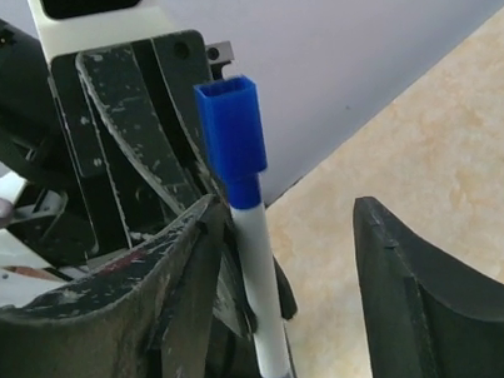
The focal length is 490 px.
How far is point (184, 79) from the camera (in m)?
0.20
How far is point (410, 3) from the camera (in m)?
0.70
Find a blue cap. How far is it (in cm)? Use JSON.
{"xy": [229, 109], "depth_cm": 11.3}
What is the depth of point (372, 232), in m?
0.12
